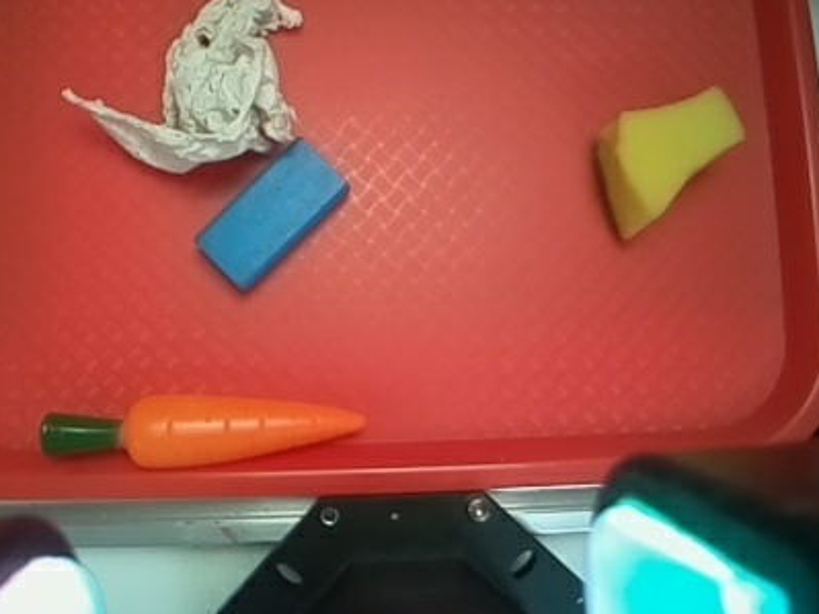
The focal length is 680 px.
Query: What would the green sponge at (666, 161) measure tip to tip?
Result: 6.9 centimeters, roughly.
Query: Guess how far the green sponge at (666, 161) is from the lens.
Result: I'd say 27.7 centimeters.
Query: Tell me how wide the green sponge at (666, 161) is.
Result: Around 4.0 centimeters across.
